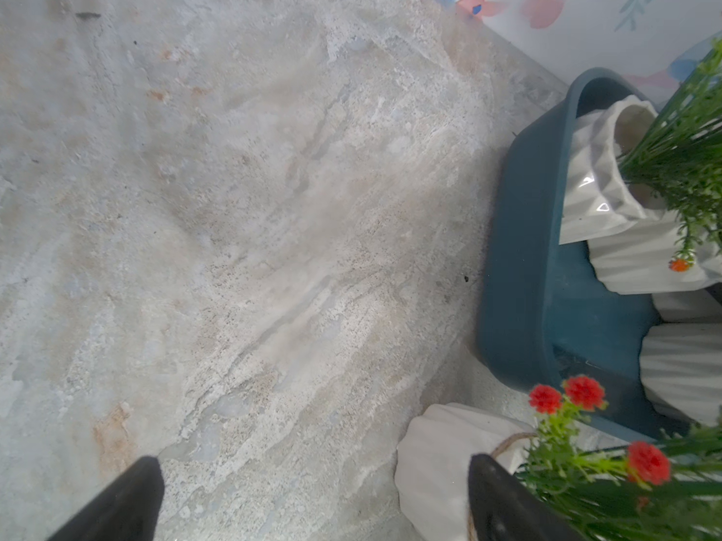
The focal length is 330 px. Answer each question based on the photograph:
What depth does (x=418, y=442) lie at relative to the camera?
8.85 inches

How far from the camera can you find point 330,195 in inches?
9.49

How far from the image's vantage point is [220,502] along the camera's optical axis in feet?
0.587

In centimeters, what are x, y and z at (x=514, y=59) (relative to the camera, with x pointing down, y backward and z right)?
(-19.7, -36.0, 14.9)

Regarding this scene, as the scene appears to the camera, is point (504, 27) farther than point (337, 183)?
Yes

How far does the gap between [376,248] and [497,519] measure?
0.609ft

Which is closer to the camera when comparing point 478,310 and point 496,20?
point 478,310

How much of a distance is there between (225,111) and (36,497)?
23.2cm

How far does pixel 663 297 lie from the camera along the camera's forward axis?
39.5 cm

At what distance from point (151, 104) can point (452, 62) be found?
25.8cm

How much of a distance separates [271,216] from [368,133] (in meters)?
0.104

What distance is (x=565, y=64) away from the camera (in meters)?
0.401

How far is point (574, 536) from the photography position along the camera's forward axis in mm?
69

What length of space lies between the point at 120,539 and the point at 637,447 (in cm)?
14.2

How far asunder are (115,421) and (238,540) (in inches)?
3.87

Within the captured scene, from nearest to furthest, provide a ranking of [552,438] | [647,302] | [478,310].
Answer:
[552,438] < [478,310] < [647,302]

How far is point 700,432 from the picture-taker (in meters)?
0.155

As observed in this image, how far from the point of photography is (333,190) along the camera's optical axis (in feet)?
0.796

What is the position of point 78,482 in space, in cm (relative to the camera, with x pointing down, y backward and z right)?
(10.5, -14.9, -14.9)

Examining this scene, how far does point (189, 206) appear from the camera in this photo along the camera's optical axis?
0.637 feet

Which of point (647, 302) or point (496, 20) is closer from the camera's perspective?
point (496, 20)

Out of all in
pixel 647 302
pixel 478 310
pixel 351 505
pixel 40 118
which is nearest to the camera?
pixel 40 118

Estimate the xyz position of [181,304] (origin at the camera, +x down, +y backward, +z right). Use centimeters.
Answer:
(1.9, -18.4, -10.9)
